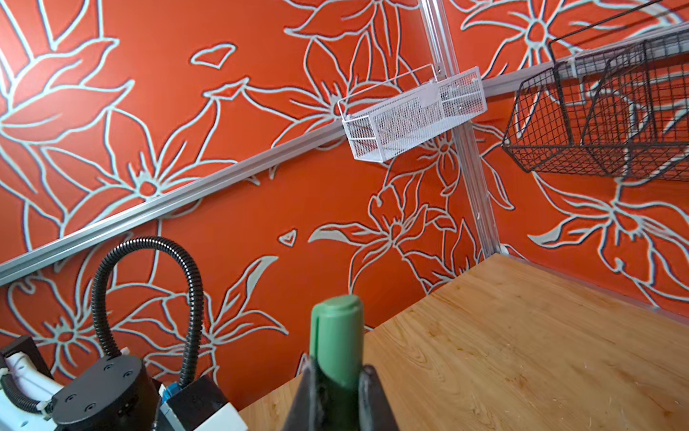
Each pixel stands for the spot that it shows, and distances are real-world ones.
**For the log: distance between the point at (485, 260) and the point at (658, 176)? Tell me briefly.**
roughly 403 millimeters

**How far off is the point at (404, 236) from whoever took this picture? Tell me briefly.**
Depth: 805 millimeters.

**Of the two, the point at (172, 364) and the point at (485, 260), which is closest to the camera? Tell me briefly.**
Closer: the point at (172, 364)

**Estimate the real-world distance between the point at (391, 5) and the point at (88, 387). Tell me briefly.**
Straight line: 787 millimeters.

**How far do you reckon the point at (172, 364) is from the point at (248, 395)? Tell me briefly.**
Somewhere around 174 millimeters.

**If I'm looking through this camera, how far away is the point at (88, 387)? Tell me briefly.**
Approximately 238 millimeters.

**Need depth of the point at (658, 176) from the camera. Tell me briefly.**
480 millimeters.

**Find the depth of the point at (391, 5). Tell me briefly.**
I'd estimate 705 millimeters.

